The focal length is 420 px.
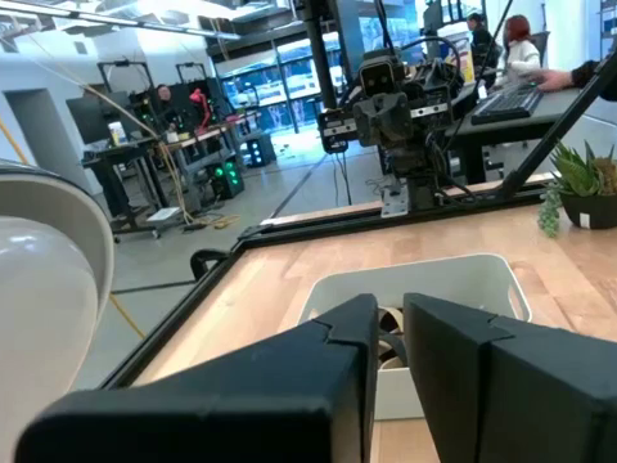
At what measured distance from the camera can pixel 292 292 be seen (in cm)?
62.1

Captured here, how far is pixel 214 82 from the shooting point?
4.725 meters

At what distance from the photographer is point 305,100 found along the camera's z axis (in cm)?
475.7

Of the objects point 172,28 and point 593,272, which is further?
point 172,28

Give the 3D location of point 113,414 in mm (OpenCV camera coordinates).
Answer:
(-17, 16, 38)

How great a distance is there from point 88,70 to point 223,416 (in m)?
5.694

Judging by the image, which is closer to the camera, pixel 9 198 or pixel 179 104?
pixel 9 198

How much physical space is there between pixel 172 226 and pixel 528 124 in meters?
4.051

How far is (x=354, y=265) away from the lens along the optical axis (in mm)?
651

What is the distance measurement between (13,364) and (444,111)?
534 millimetres

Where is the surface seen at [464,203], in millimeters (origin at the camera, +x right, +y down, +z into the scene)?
(280, -49, 723)

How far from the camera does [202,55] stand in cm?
491.0

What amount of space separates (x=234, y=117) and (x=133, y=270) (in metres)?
2.115

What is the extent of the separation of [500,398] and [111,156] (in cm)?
458.8

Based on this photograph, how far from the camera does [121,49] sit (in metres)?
4.777

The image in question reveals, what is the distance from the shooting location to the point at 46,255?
0.132 m

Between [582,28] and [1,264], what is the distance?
14.847 ft

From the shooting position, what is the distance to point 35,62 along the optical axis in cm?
485.4

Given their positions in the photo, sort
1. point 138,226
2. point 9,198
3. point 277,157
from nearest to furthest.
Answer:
1. point 9,198
2. point 138,226
3. point 277,157

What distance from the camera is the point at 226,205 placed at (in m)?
4.547

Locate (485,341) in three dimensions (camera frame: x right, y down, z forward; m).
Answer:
(0.027, 0.017, 0.061)

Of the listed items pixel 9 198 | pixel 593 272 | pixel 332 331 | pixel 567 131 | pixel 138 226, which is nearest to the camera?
pixel 332 331

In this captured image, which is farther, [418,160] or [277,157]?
[277,157]
